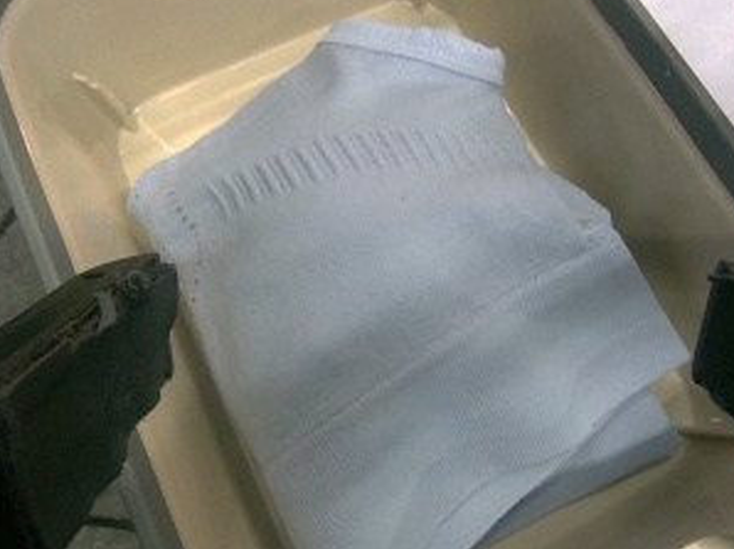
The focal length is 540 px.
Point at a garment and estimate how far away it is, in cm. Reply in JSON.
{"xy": [434, 331], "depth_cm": 16.9}
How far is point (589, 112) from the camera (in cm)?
20.6
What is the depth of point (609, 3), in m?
0.18
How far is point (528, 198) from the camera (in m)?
0.18
